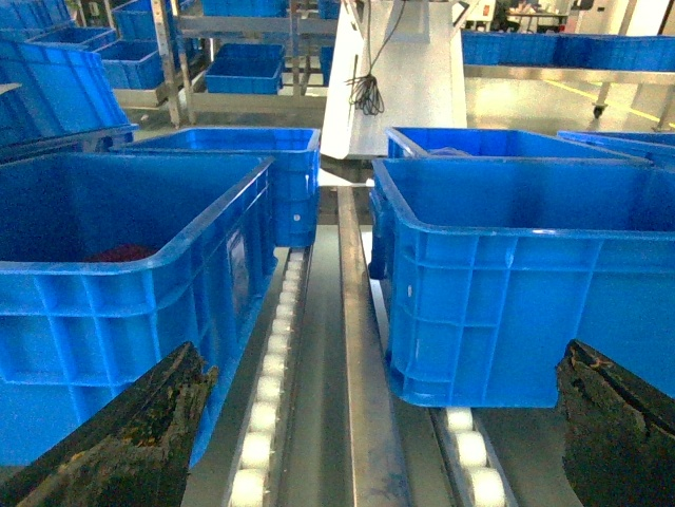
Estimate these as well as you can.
Need depth of the point at [444, 90] from the camera. [cm]
128.1

Give an estimate of the distance between the point at [246, 247] and the point at [31, 349]. [cm]
23.3

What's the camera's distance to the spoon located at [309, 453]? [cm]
Not found

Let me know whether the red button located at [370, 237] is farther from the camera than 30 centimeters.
No red button in this image

